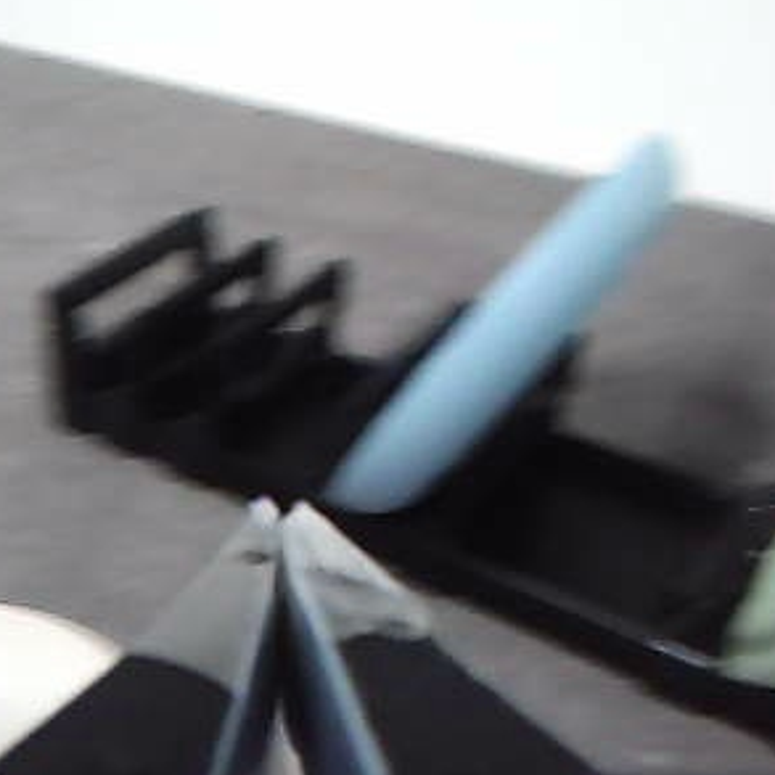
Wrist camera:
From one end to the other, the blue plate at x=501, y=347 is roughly 7.3 inches.
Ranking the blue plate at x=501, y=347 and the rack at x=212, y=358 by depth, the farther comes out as the rack.
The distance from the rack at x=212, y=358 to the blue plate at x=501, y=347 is 6.5 inches.
